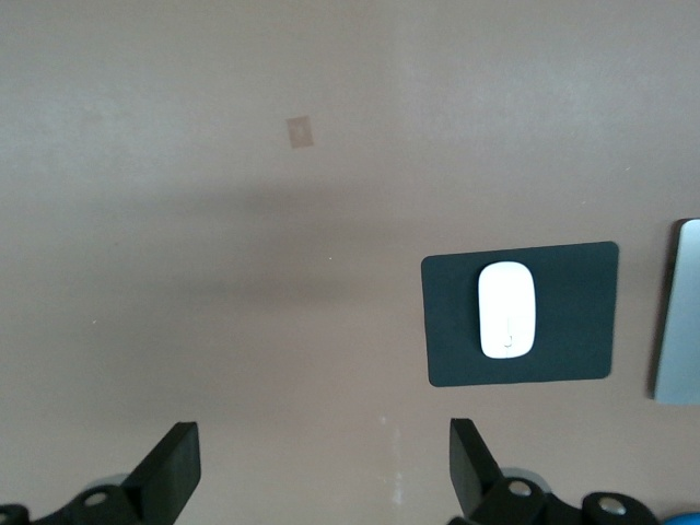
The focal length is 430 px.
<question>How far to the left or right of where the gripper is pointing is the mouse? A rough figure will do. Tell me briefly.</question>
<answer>From here, 7 inches to the right.</answer>
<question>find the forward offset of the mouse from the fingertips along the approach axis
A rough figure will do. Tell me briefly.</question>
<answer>Roughly 11 inches.</answer>
